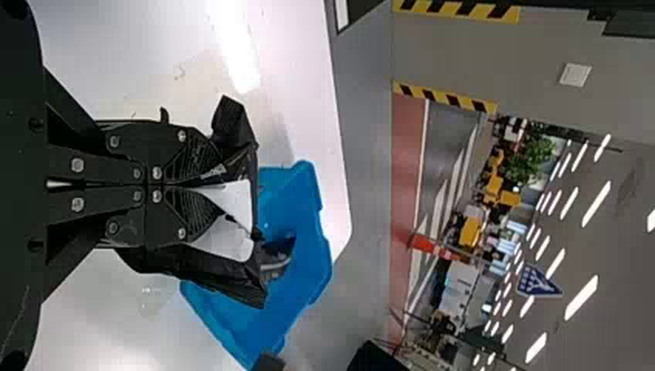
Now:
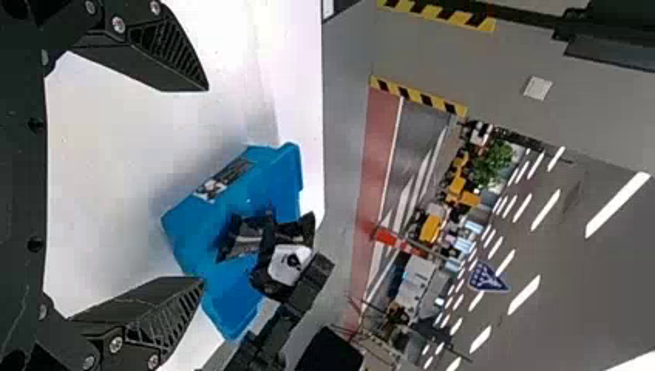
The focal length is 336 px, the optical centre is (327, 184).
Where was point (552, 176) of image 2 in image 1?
[600, 167]
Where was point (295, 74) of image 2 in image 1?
[304, 87]
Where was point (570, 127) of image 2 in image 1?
[617, 113]
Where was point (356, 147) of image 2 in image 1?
[383, 155]
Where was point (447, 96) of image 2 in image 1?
[475, 95]
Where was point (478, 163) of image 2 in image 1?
[514, 160]
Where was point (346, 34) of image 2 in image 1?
[363, 42]
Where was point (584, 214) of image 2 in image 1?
[643, 205]
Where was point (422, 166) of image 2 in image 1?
[455, 168]
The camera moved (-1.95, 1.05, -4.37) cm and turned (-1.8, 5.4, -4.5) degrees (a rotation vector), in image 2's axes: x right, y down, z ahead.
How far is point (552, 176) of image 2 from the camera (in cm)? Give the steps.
Match in image 1: (600, 167)
Lens distortion: small
Corrected for the turn = (600, 167) rotated by (1.8, -5.4, 4.5) degrees = (552, 177)
Parallax in y = 177 − 176 = 1 px, too small to triangulate
Depth by eye ≈ 662.7 cm
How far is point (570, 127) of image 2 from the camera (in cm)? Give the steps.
Match in image 1: (617, 113)
Lens distortion: small
Corrected for the turn = (617, 113) rotated by (1.8, -5.4, 4.5) degrees = (572, 128)
Parallax in x = 572 − 570 = 2 px, too small to triangulate
Depth by eye ≈ 210.8 cm
